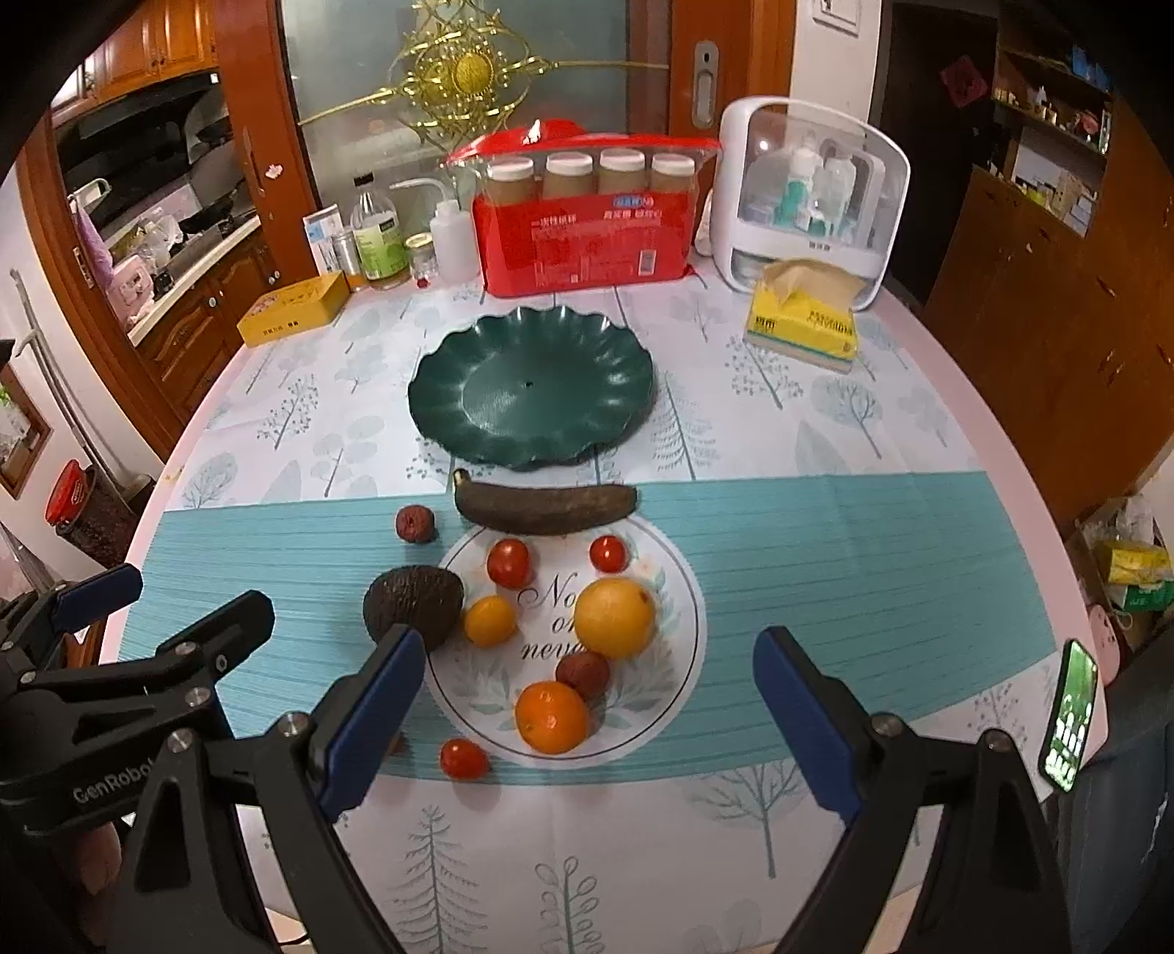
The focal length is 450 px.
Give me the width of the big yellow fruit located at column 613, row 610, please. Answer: It's about 0.049 meters across.
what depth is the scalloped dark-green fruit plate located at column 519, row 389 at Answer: Depth: 0.432 meters.
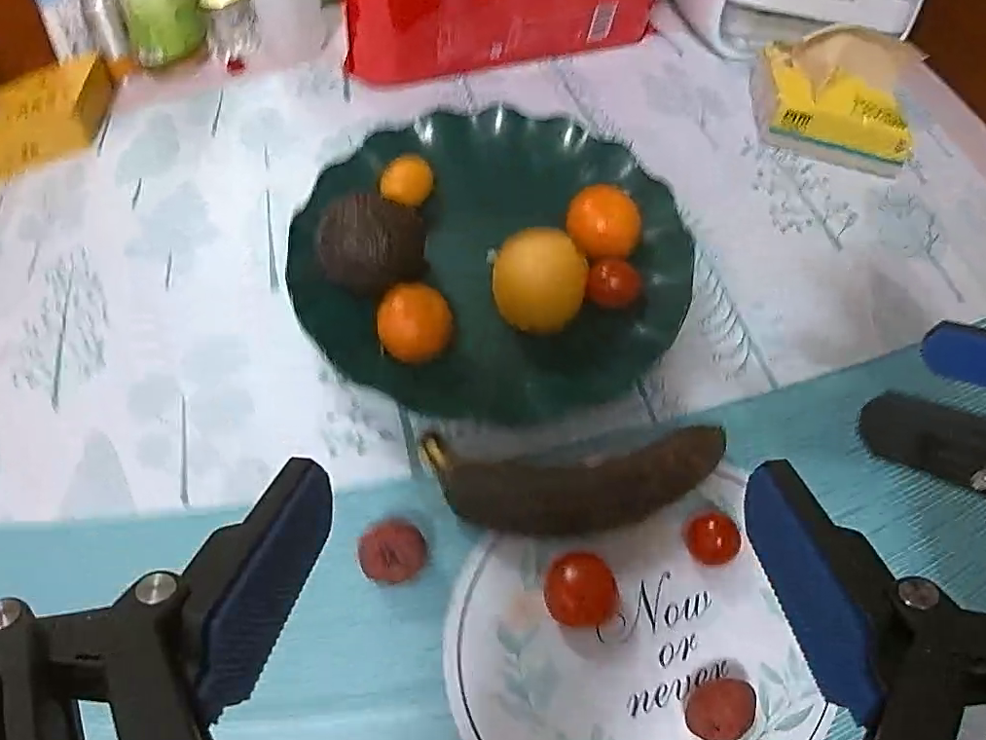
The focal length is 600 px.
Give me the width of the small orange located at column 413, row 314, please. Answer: It's about 0.039 meters across.
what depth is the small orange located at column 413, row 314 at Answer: Depth: 0.296 meters.
